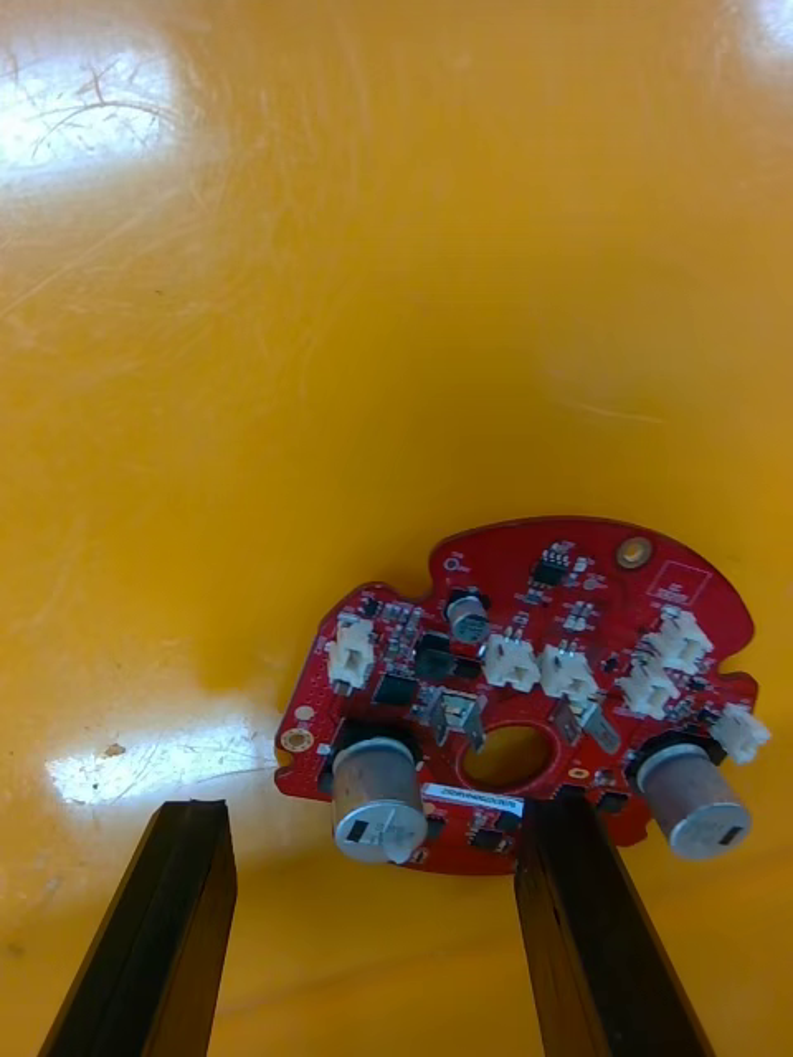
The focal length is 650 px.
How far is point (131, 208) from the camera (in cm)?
9.5
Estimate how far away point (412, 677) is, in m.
0.12
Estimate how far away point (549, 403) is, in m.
0.12
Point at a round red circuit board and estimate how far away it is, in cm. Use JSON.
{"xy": [529, 694], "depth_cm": 11.9}
